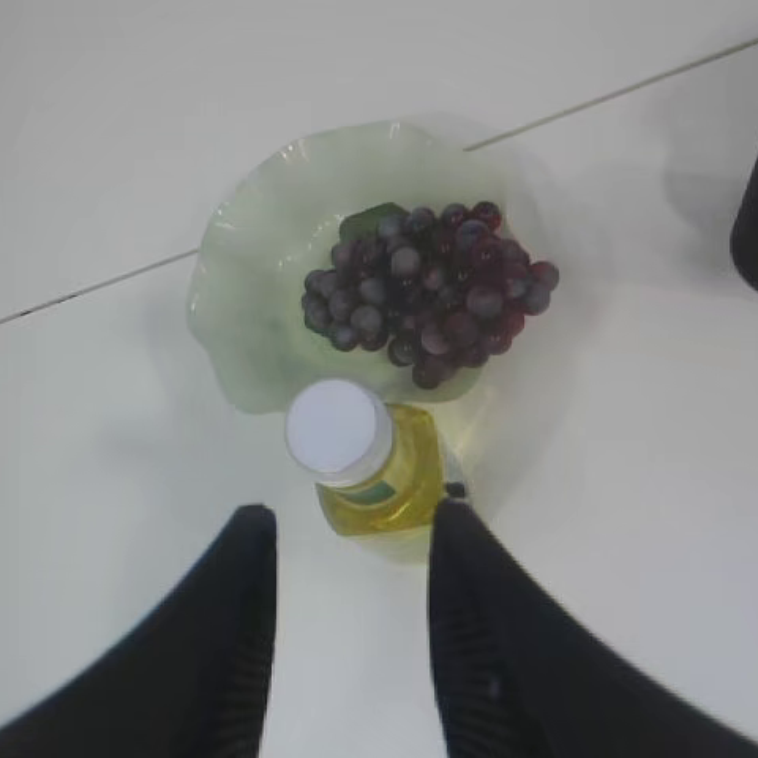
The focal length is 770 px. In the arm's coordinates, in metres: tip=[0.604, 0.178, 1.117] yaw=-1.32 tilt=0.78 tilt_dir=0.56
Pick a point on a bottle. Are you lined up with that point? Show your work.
Bottle: at (379, 465)
Where the gripper would land if lowered vertically: (526, 640)
Offset right in the picture: about -0.038 m
Offset up in the picture: about 0.060 m
Picture right, in the arm's axes = (cos(yaw), sin(yaw)) = (cos(-1.32), sin(-1.32)) = (0.248, -0.969)
Picture up, in the arm's axes = (-sin(yaw), cos(yaw)) = (0.969, 0.248)
Move = offset right * picture right + offset up * picture up = -0.038 * (0.248, -0.969) + 0.060 * (0.969, 0.248) = (0.049, 0.052) m
New position = tip + move = (0.604, 0.178) + (0.049, 0.052) = (0.653, 0.230) m
Length of the move = sqrt(0.049^2 + 0.052^2) = 0.071 m
Lined up (within 0.02 m)? 0.071 >= 0.02, so no
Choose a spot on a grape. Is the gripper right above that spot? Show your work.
Grape: at (485, 303)
Where the gripper would land if lowered vertically: (526, 640)
Offset right in the picture: about -0.001 m
Offset up in the picture: about 0.164 m
Picture right, in the arm's axes = (cos(yaw), sin(yaw)) = (cos(-1.32), sin(-1.32)) = (0.248, -0.969)
Picture up, in the arm's axes = (-sin(yaw), cos(yaw)) = (0.969, 0.248)
Move = offset right * picture right + offset up * picture up = -0.001 * (0.248, -0.969) + 0.164 * (0.969, 0.248) = (0.159, 0.042) m
New position = tip + move = (0.604, 0.178) + (0.159, 0.042) = (0.763, 0.220) m
Length of the move = sqrt(0.159^2 + 0.042^2) = 0.164 m
Lined up (within 0.02 m)? 0.164 >= 0.02, so no
